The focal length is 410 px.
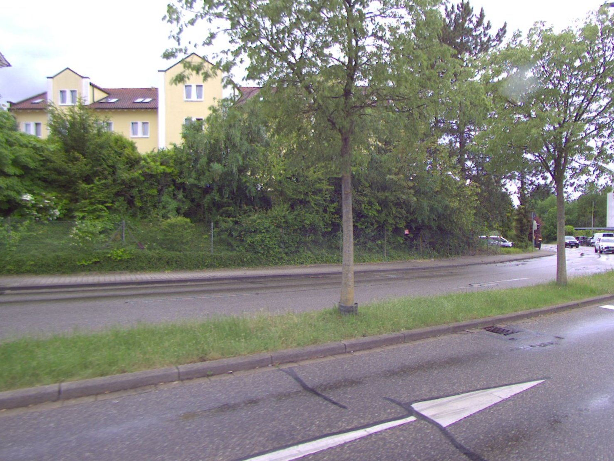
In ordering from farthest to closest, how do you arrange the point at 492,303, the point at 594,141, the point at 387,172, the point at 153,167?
1. the point at 387,172
2. the point at 153,167
3. the point at 594,141
4. the point at 492,303

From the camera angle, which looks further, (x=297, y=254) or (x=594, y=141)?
(x=297, y=254)

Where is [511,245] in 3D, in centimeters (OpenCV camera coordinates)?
(1722, 124, 3346)

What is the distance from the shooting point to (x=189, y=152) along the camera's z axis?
1731 cm

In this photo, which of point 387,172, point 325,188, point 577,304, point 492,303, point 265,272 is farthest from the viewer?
point 387,172

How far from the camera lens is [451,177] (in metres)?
22.6

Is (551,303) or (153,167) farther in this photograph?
(153,167)

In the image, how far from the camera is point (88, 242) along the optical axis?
45.8 feet

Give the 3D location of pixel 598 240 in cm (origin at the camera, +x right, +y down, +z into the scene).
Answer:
(3001, 103, 4024)

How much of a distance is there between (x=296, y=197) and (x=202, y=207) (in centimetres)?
434

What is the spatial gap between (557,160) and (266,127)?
818 cm

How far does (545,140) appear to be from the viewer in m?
9.24

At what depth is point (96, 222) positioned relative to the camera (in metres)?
14.3

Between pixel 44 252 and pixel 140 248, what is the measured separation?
270 cm

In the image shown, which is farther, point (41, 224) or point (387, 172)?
point (387, 172)

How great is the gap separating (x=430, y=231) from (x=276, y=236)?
11.1 m

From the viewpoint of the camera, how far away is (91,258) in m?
13.8

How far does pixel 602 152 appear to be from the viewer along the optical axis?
9.24 meters

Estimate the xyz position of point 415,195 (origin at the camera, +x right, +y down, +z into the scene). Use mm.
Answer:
(5873, -1790, 21798)

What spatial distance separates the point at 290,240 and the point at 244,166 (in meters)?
3.58

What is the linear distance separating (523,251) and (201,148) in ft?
82.6

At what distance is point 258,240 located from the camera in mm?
16640

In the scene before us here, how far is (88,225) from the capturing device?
1381 cm
